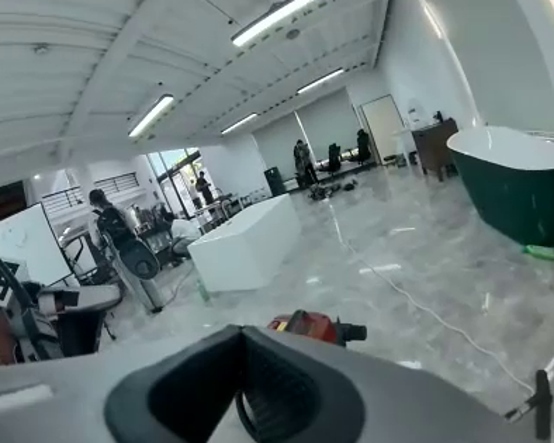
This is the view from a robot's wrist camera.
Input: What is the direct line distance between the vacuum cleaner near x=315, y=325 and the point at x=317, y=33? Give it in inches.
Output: I get 171.2 in.
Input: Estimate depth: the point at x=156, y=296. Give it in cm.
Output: Close to 214.2 cm.
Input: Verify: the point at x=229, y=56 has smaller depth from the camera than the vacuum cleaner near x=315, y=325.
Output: no
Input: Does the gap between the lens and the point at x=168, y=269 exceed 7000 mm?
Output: no
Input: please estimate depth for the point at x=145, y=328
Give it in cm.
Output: The depth is 176.4 cm.
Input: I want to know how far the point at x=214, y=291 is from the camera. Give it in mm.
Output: 2129 mm or so.
